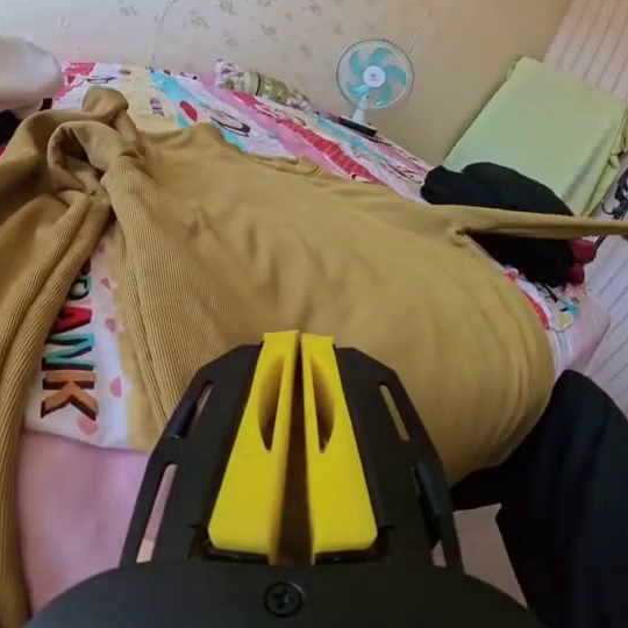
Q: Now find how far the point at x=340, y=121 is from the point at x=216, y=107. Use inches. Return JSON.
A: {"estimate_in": 40}
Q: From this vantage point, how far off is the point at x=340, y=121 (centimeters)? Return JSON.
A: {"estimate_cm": 159}
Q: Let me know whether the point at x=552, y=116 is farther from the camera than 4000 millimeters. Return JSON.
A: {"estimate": false}
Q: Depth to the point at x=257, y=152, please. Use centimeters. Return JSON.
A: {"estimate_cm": 56}
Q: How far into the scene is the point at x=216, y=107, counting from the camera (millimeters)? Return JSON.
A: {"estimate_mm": 771}
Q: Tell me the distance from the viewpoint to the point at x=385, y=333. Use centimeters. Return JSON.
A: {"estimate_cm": 22}
